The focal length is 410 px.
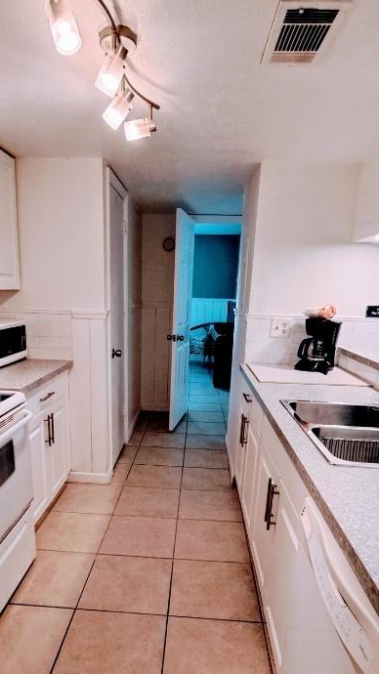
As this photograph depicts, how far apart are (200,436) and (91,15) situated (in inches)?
128

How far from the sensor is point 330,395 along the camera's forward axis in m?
1.95

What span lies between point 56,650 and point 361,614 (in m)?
1.39

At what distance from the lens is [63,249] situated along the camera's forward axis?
2.78 m

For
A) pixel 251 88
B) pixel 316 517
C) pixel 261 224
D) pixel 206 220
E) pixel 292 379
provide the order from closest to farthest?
1. pixel 316 517
2. pixel 251 88
3. pixel 292 379
4. pixel 261 224
5. pixel 206 220

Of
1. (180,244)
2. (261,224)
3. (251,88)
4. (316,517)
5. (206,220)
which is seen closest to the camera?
(316,517)

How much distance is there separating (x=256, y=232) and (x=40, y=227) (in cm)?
140

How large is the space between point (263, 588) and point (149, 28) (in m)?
2.06

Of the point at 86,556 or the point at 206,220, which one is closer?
the point at 86,556

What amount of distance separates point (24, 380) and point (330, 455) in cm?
160

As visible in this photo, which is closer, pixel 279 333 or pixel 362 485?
pixel 362 485

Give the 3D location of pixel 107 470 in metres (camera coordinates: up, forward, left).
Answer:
(-0.99, 2.86, 0.60)

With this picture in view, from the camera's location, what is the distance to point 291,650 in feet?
3.38

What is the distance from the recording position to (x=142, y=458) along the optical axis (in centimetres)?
334

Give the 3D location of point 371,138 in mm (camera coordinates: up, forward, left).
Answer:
(967, 2310, -908)

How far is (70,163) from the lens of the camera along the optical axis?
275 centimetres

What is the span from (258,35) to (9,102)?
44.4 inches

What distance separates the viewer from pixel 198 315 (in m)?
7.79

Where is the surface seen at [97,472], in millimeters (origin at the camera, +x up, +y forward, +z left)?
(-1009, 2858, 684)

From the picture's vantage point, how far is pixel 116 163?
9.36 feet

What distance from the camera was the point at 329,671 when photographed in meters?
0.74

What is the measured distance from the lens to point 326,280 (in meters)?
2.77
